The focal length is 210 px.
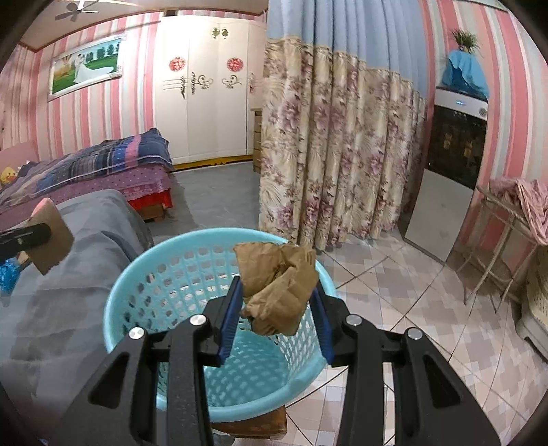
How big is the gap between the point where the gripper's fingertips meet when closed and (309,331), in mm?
148

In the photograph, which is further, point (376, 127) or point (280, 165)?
point (376, 127)

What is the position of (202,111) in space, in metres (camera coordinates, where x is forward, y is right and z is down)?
(2.255, -0.898, -1.417)

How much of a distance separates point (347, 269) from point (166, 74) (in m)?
2.706

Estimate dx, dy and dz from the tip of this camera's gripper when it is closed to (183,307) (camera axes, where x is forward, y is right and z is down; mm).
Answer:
(169, -147, 96)

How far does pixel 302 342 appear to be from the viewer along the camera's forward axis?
0.838 feet

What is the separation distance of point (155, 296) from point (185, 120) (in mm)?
2559

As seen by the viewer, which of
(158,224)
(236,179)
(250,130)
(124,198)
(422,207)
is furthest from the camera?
(250,130)

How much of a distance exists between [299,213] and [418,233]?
84.2cm

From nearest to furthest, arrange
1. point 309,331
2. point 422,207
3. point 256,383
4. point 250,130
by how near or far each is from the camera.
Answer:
point 309,331, point 256,383, point 422,207, point 250,130

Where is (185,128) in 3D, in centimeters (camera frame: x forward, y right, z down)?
(224.5, -110.2, -118.4)

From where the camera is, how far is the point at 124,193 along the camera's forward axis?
104.6cm

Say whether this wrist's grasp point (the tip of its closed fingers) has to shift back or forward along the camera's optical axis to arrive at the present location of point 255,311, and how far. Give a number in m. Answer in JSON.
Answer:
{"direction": "back", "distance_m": 0.037}

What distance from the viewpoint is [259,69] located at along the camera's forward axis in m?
2.313

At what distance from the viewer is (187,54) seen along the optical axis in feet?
5.822

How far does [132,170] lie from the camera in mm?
1021

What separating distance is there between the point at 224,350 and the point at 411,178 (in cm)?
155.9

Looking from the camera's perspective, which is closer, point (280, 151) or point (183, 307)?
point (183, 307)

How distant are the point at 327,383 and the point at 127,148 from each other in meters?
1.540

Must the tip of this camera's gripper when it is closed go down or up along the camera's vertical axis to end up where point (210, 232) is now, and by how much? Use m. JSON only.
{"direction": "up", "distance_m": 0.026}

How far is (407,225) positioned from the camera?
51.34 inches

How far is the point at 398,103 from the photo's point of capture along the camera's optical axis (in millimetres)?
753

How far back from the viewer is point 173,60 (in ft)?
5.666

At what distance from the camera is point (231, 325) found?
8.2 cm

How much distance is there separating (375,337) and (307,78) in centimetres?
78.2

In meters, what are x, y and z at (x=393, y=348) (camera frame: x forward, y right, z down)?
(0.062, 0.046, 0.047)
